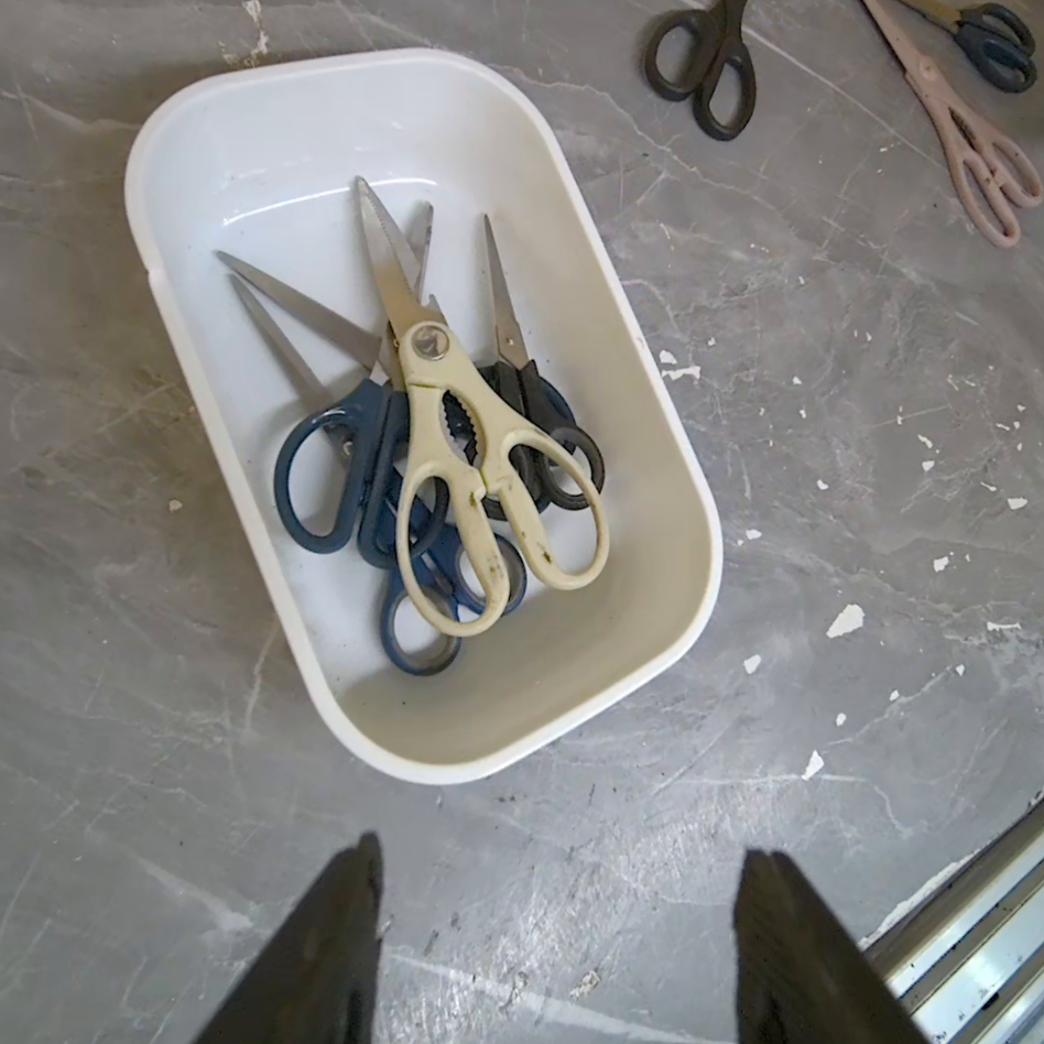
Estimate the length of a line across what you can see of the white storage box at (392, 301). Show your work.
Physical size ≈ 24.4 cm
Endpoints: (297, 63), (565, 732)
Size in pixels = sqrt((565 - 297)^2 + (732 - 63)^2) = 721 px
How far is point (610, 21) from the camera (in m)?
0.418
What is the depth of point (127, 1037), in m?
0.241
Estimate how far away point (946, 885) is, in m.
0.366
